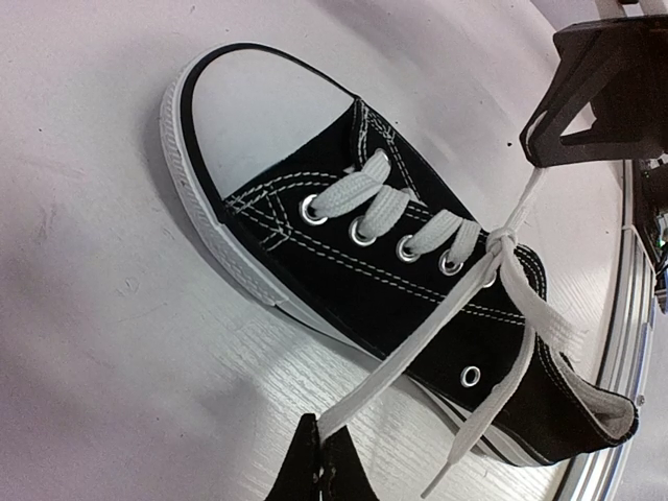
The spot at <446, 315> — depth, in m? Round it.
0.10

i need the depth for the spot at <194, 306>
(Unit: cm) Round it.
12

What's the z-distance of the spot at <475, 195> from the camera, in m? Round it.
0.19

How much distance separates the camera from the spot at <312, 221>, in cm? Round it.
11

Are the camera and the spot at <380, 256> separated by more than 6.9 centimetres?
yep

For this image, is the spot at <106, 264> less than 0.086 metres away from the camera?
nope

